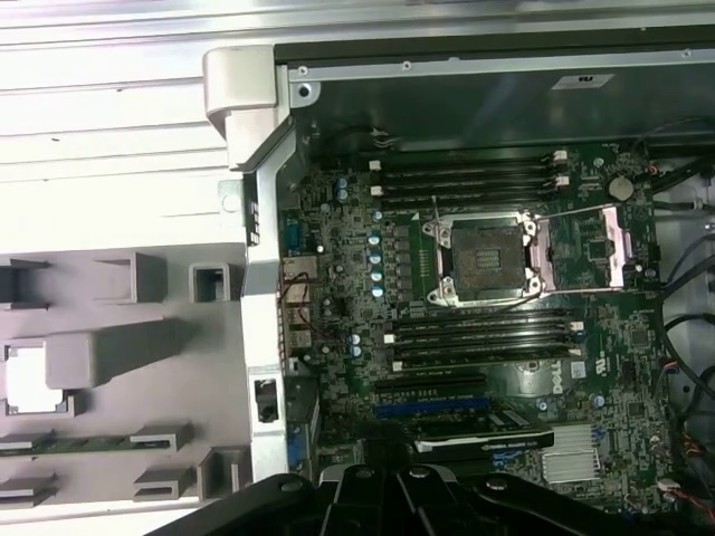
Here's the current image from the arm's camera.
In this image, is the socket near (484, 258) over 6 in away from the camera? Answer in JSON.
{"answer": true}
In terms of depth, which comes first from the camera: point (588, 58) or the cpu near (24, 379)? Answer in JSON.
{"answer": "point (588, 58)"}
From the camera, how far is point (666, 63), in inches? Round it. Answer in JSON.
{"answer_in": 9}
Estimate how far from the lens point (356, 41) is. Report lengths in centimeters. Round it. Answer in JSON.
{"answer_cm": 21}
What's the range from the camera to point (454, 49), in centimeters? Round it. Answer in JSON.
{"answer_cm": 21}
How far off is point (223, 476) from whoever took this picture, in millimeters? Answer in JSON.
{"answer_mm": 349}
